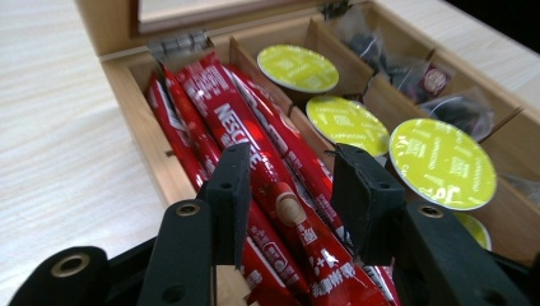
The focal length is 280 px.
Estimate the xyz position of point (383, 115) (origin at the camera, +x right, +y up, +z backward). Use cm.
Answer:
(7.6, 2.5, -18.4)

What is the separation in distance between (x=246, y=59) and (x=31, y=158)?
0.554 ft

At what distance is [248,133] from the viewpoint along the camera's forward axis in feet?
0.430

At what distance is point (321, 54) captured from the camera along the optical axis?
0.210m

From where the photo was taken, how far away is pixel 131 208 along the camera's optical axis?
18.4 cm

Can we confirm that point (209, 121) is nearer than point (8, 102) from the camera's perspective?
Yes

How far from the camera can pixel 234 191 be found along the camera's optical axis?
0.241ft

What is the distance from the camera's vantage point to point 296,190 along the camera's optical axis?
11.9 cm

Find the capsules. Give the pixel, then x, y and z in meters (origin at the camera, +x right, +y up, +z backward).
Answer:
(347, 120), at (0.043, 0.018, -0.156)

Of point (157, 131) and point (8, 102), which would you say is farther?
point (8, 102)

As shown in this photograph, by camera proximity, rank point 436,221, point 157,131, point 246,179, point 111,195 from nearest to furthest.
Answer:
point 436,221 < point 246,179 < point 157,131 < point 111,195

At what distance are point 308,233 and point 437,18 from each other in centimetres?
44.6

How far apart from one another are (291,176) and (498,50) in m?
0.422

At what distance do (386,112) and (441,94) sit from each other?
0.192 feet

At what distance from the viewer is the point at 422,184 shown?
0.129 meters

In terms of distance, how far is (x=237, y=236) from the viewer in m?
0.078

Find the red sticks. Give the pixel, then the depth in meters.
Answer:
[236,120], 0.135 meters

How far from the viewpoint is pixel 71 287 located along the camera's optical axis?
0.049m

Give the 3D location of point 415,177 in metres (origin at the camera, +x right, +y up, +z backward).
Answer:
(0.069, -0.012, -0.130)
